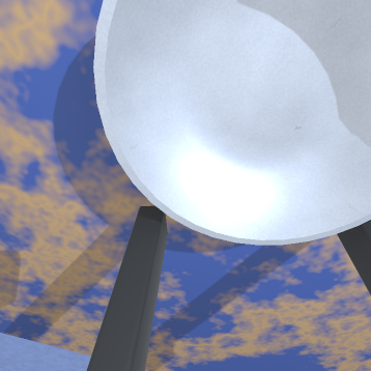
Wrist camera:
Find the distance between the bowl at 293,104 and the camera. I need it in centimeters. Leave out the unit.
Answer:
10.2
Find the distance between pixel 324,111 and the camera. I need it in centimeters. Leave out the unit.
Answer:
10.2
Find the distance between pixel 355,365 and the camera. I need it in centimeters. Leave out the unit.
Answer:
23.3
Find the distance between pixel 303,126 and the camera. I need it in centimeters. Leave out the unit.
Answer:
10.7
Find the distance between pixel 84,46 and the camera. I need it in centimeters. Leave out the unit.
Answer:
10.0
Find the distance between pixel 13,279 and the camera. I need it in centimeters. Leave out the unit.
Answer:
18.6
